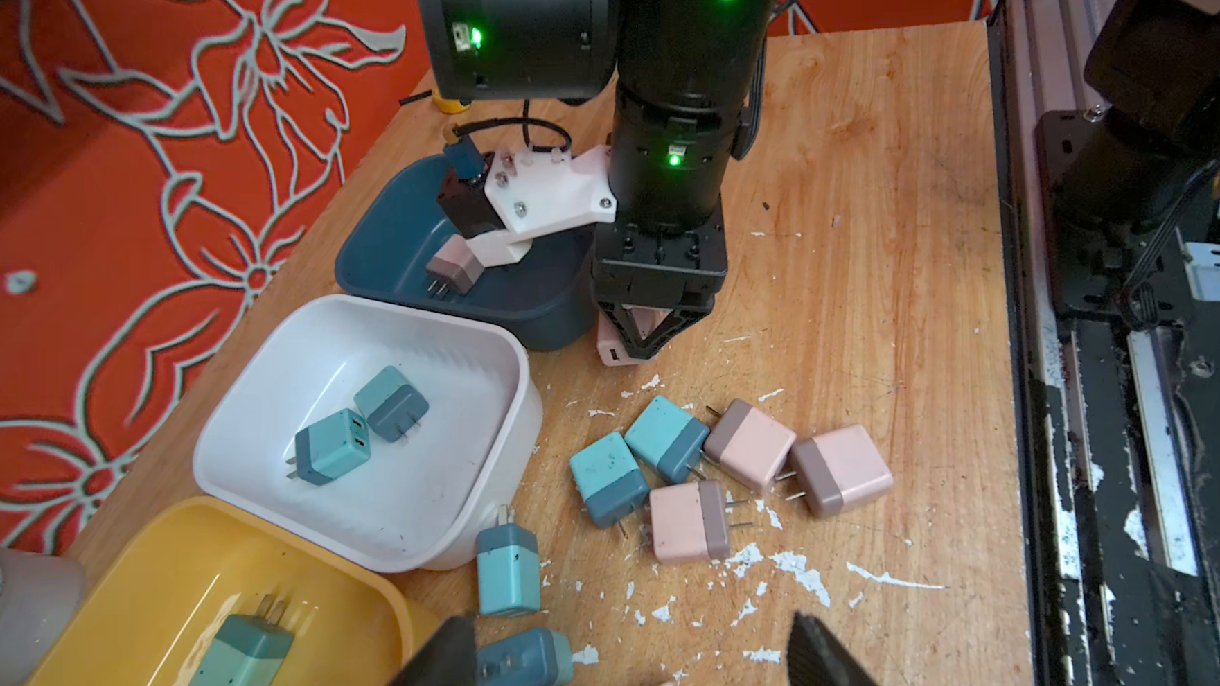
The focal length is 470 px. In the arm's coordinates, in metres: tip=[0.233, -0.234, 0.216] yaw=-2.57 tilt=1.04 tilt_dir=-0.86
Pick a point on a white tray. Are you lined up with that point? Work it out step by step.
White tray: pixel (402, 515)
Where the gripper would land if it went straight down: (706, 665)
Offset right in the image ≈ -0.217 m
Offset up in the image ≈ 0.091 m
Image right, in the arm's axes = (cos(yaw), sin(yaw)) = (cos(-2.57), sin(-2.57)) = (-0.841, -0.541)
Image up, in the arm's axes = (-sin(yaw), cos(yaw)) = (0.541, -0.841)
Move = offset right × image right + offset up × image up = -0.217 × (-0.841, -0.541) + 0.091 × (0.541, -0.841) = (0.232, 0.041) m
Target = tip + move = (0.233, -0.234) + (0.232, 0.041) = (0.465, -0.193) m
Distance to move = √(0.232² + 0.041²) = 0.236 m
Lined up (within 0.02 m)? 0.236 ≥ 0.02, so no
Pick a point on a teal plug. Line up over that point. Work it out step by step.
Teal plug: pixel (250, 645)
Where the gripper would land if it went straight down: (706, 665)
Offset right in the image ≈ -0.286 m
Offset up in the image ≈ 0.010 m
Image right, in the arm's axes = (cos(yaw), sin(yaw)) = (cos(-2.57), sin(-2.57)) = (-0.841, -0.541)
Image up, in the arm's axes = (-sin(yaw), cos(yaw)) = (0.541, -0.841)
Move = offset right × image right + offset up × image up = -0.286 × (-0.841, -0.541) + 0.010 × (0.541, -0.841) = (0.246, 0.146) m
Target = tip + move = (0.233, -0.234) + (0.246, 0.146) = (0.479, -0.088) m
Distance to move = √(0.246² + 0.146²) = 0.286 m
Lined up to begin with (within 0.02 m)? 0.286 ≥ 0.02, so no
